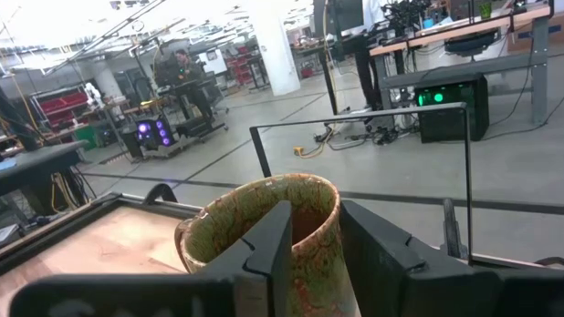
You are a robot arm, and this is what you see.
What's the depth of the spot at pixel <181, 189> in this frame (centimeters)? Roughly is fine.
286 cm or so.
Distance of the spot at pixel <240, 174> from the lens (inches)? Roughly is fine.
Maybe 111 in.
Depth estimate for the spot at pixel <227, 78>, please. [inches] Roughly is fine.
211 in or so.
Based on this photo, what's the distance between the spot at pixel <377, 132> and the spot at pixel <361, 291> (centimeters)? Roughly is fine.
approx 279 cm
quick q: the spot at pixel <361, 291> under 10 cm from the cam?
yes
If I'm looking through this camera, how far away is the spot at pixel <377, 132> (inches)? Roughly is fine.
107 in or so.
